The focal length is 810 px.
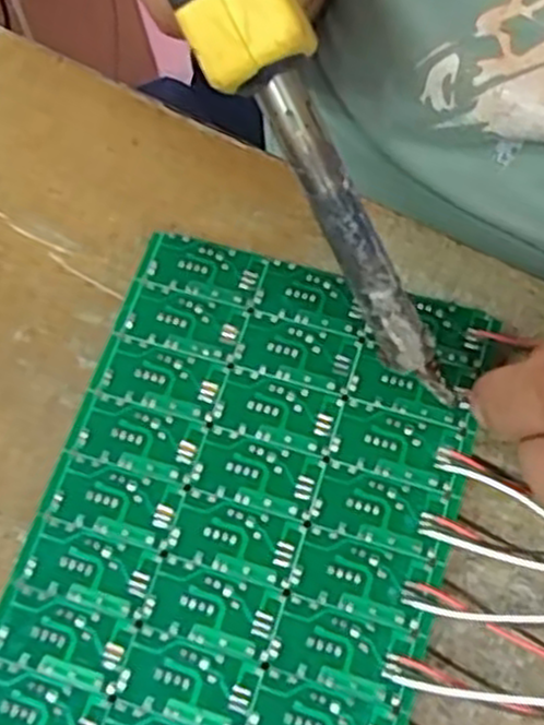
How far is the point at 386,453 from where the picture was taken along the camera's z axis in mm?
238

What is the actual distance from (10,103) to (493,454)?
22.0 cm

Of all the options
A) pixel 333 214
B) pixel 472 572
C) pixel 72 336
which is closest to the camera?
pixel 333 214

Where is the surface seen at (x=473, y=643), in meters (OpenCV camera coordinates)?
(0.057, 0.079, 0.230)

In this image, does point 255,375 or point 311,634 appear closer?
point 311,634

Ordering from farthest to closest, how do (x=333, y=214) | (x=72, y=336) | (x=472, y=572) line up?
(x=72, y=336) → (x=472, y=572) → (x=333, y=214)

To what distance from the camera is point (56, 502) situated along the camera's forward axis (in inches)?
9.41

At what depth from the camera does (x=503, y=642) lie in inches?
9.03

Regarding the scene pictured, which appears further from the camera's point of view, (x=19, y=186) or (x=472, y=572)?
(x=19, y=186)

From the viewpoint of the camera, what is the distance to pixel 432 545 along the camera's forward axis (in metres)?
0.228

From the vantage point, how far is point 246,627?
22.3 centimetres

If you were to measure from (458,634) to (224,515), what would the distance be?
2.92 inches

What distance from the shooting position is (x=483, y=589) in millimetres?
235

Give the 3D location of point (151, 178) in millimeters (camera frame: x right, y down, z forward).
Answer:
(-43, -66, 293)

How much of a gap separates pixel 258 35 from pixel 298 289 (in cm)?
8.4

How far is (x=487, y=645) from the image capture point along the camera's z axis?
0.751 ft

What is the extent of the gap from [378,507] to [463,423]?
3.6 cm

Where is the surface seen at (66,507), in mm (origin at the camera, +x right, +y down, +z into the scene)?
(-59, 42, 238)

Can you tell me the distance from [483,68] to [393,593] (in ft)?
0.494

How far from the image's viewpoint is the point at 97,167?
0.298m

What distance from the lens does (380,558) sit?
0.227 metres

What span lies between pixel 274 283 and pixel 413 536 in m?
0.089
